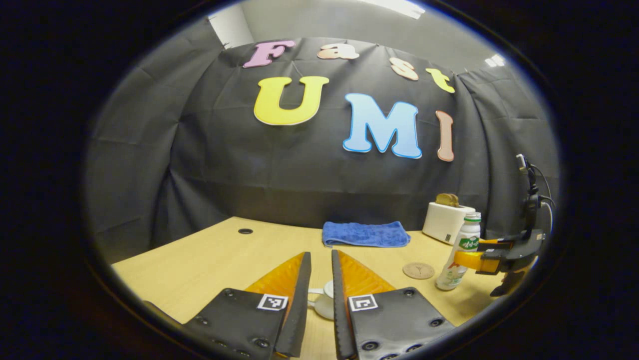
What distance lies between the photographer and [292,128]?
634 millimetres

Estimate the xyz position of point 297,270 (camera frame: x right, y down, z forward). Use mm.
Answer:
(-18, 77, 104)

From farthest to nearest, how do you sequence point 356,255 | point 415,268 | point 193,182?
point 193,182, point 356,255, point 415,268

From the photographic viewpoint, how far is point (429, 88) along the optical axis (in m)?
0.600

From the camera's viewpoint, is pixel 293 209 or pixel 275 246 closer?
pixel 275 246

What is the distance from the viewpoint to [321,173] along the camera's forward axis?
643mm

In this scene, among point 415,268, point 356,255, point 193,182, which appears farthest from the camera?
point 193,182

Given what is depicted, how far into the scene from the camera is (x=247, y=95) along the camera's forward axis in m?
0.625

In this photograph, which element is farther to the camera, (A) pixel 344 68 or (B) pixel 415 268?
(A) pixel 344 68

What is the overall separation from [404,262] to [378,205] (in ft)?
1.071

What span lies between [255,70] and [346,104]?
594 millimetres

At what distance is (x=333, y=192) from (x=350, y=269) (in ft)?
1.785

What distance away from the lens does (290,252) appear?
428mm

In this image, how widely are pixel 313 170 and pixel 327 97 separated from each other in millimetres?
394

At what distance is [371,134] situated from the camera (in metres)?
0.626

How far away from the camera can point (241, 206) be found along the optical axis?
66.6cm

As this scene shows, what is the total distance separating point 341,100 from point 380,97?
0.648ft

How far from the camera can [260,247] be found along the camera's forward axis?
434 mm

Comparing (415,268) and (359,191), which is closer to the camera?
(415,268)

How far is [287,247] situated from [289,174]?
32.8cm

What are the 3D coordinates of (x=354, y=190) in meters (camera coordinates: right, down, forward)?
(0.141, 0.040, 0.644)

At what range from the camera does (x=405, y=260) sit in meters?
0.374

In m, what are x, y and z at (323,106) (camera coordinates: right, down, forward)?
(0.016, -0.385, 0.638)
